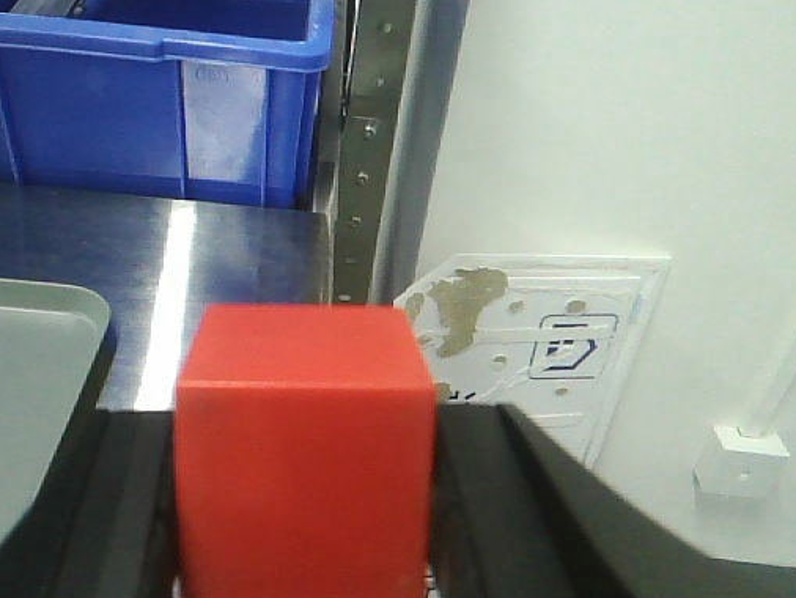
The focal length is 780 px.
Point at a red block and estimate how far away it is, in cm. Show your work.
Pixel: (305, 413)
Opposite edges: (176, 456), (431, 459)
Size in the image = sqrt((431 - 176)**2 + (459 - 456)**2) = 255 px
Actual size ~ 3.2 cm
Depth = focal length * actual size / size in the image = 780 * 3.2 / 255 = 9.8 cm
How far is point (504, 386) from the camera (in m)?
0.95
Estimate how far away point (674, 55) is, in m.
0.75
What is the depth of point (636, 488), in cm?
109.0
